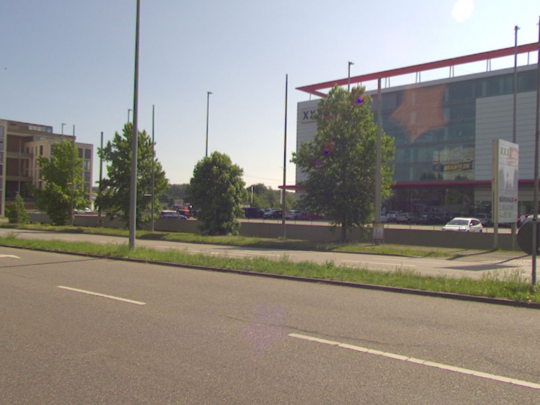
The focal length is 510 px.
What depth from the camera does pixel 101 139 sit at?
52686mm

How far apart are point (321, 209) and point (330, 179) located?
1847 mm

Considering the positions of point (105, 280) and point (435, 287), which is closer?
point (435, 287)

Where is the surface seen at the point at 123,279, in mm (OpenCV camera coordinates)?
(-3180, 1622, 11121)

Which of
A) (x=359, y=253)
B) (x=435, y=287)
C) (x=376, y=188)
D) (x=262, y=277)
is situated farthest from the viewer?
(x=376, y=188)

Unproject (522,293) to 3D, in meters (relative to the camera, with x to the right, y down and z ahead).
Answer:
(3.93, 1.38, 7.79)

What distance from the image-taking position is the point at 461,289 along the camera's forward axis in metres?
8.53

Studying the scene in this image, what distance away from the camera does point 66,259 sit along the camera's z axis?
16090mm

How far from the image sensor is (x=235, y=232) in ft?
139

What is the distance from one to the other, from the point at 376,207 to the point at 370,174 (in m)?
2.13

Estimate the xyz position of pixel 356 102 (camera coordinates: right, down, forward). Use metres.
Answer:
(5.56, -6.26, 32.54)

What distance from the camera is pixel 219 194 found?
4088cm

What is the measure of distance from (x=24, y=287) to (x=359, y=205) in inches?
942

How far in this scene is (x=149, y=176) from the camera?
168ft

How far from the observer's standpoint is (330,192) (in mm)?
31305

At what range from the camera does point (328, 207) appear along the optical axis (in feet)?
105

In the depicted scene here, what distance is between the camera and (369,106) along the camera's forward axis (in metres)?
32.8

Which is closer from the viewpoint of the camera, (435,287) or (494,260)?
(435,287)

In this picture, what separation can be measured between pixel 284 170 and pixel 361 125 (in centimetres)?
677

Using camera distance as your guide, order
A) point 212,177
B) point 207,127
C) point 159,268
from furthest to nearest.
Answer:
point 207,127 > point 212,177 > point 159,268

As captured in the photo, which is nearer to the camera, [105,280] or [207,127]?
[105,280]

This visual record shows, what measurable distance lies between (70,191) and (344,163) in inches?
1707

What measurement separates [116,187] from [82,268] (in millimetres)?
38122
